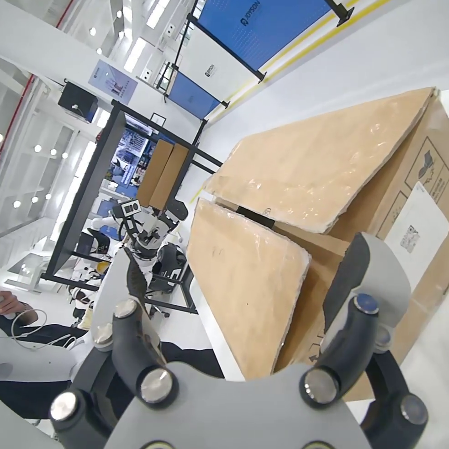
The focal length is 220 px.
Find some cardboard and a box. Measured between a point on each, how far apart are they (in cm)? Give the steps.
Cardboard: pixel (179, 154), depth ≈ 93.4 cm
Box: pixel (388, 169), depth ≈ 14.2 cm
Gap in the image plane ≈ 46.6 cm
Depth gap = 93.4 - 14.2 = 79.2 cm
Total distance = sqrt(gap in the image plane^2 + depth gap^2) = sqrt(46.6^2 + 79.2^2) = 91.9 cm
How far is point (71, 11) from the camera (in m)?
3.119
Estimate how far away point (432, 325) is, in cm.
21.4
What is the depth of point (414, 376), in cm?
21.0
